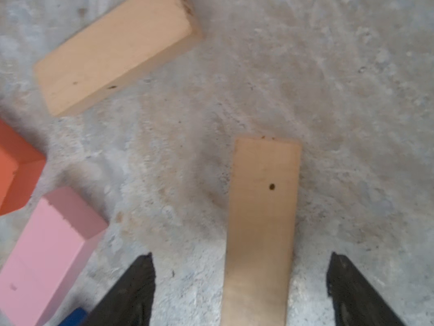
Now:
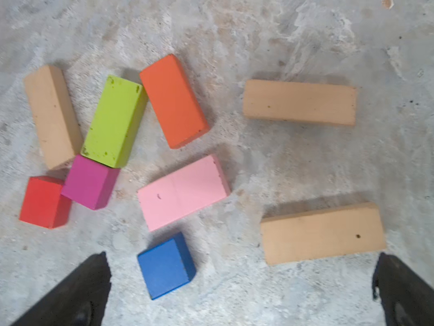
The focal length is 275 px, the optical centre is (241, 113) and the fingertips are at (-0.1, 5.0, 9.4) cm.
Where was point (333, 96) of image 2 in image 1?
[144, 8]
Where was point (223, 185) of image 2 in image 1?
[77, 226]
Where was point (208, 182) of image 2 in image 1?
[54, 235]
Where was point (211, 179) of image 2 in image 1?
[56, 230]
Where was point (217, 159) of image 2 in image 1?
[69, 192]
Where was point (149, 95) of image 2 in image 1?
out of view
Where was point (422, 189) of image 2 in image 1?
[349, 62]
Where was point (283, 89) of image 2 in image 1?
[79, 45]
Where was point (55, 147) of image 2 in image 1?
out of view
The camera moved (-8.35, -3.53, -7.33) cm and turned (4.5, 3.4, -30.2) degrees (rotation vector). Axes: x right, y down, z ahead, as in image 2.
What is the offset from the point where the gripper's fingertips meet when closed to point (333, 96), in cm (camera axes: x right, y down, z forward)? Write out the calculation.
Same point in image 1: (144, 8)
Lens distortion: small
Corrected for the turn = (144, 8) rotated by (-4.5, -3.4, 30.2) degrees = (190, -8)
Disparity in x = 190 - 333 = -143 px
Pixels from centre = 190 - 241 = -51 px
Depth = (focal length * move right - pixels from centre * move ahead) / disparity = (275 * (-8.35) - (-51) * (-7.33)) / (-143) = (-2296.25 - 373.83) / (-143) = -2670.08 / (-143) = 18.7 cm
Right of the camera = (x - centre x) * depth / focal length = (333 - 241) * 18.7 / 275 = 6.3 cm
Down from the camera = (y - centre y) * depth / focal length = (96 - 113) * 18.7 / 275 = -1.2 cm
From the fingertips = (right, down, depth) - fingertips = (6.3, -1.2, 18.7) - (-0.1, 5.0, 9.4) = (6.4, -6.2, 9.3) cm
Between the fingers? no
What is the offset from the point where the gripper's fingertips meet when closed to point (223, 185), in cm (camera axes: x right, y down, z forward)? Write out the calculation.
Same point in image 1: (77, 226)
Lens distortion: small
Corrected for the turn = (77, 226) rotated by (-4.5, -3.4, 30.2) degrees = (7, 146)
Disparity in x = 7 - 223 = -216 px
Pixels from centre = 7 - 241 = -234 px
Depth = (focal length * move right - pixels from centre * move ahead) / disparity = (275 * (-8.35) - (-234) * (-7.33)) / (-216) = (-2296.25 - 1715.22) / (-216) = -4011.47 / (-216) = 18.6 cm
Right of the camera ~ -1.2 cm
Down from the camera ~ 4.5 cm
From the fingertips = (right, down, depth) - fingertips = (-1.2, 4.5, 18.6) - (-0.1, 5.0, 9.4) = (-1.1, -0.5, 9.2) cm
Between the fingers? no
